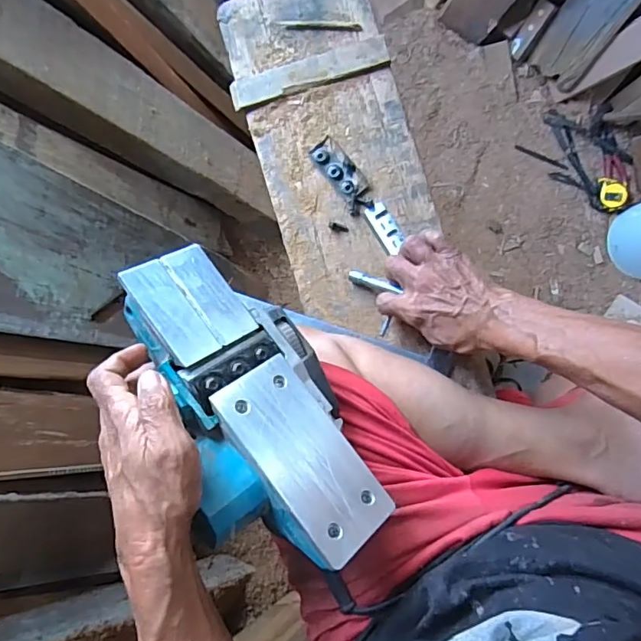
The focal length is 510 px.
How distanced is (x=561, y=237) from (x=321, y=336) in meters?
0.91

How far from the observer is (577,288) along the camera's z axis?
1.20m

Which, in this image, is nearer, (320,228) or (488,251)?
(320,228)

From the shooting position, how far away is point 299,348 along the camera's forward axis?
44.8 centimetres

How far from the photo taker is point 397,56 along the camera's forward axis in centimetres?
119.8

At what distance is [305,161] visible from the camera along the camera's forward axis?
0.64 meters

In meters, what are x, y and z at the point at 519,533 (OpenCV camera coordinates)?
(0.176, 0.188, 0.445)

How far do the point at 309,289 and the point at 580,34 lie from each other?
0.94m

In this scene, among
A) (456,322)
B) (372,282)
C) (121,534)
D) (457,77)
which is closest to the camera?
(121,534)

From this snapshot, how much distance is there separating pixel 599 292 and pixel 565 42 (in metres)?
0.55

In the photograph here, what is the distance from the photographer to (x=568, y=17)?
1.12 m

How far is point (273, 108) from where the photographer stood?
0.65m

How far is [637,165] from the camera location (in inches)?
46.60

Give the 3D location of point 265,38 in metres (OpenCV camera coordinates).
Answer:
(-0.069, -0.352, 0.659)

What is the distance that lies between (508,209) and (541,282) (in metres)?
0.19

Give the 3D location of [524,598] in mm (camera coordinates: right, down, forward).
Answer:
(157, 215, 388)

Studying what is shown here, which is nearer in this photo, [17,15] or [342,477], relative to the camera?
[342,477]

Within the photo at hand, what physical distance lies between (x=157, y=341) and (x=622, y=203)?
113.0cm

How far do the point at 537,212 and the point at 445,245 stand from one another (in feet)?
2.63

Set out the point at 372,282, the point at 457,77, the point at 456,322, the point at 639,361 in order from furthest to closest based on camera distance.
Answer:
the point at 457,77
the point at 372,282
the point at 456,322
the point at 639,361

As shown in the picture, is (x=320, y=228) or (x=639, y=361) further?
(x=320, y=228)

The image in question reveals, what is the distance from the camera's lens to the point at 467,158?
1.21 meters

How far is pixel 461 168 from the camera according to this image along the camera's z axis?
1207mm
